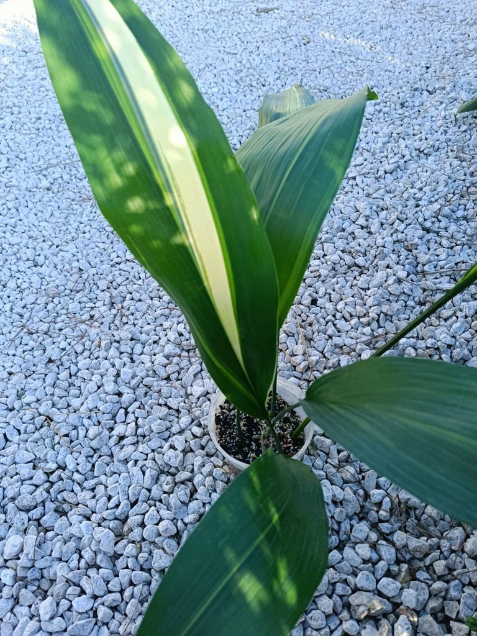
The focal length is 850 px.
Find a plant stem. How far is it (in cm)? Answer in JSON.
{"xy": [273, 395], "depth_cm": 107.2}
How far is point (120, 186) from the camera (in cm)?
88.8
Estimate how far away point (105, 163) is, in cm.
88.5
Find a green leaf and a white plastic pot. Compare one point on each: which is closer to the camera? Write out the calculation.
Green leaf: pixel (299, 180), depth: about 97.7 cm
White plastic pot: pixel (284, 393), depth: about 123.2 cm
Compare the depths: 97.7 < 123.2
Closer to the camera: green leaf
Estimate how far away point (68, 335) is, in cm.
151.1
